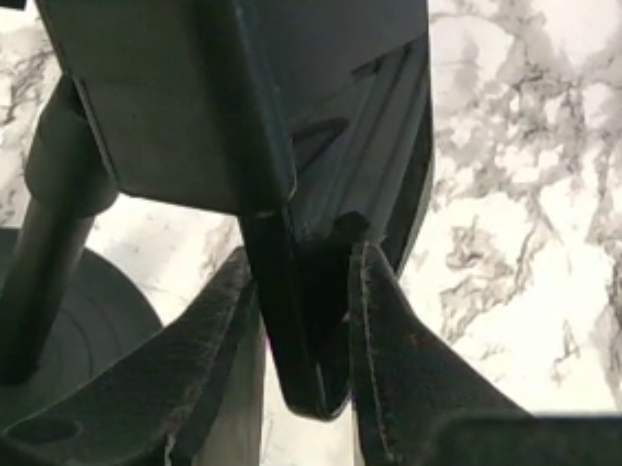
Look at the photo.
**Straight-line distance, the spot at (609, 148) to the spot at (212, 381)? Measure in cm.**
43.4 cm.

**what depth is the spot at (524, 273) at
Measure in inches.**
16.1 in.

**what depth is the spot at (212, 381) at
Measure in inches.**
3.5 in.

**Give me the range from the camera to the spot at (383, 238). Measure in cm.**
15.3 cm.

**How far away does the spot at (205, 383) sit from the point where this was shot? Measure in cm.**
8.9 cm.

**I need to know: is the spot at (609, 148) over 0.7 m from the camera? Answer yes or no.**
No.

